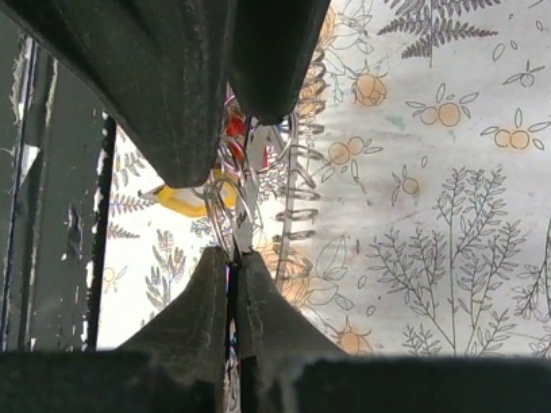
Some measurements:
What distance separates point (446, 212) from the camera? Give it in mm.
282 millimetres
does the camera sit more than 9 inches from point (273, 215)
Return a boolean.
True
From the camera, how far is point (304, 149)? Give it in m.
0.301 metres
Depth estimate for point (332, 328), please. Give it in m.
0.287 metres
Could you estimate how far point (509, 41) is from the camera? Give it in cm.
28.4 centimetres
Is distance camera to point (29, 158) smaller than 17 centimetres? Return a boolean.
False
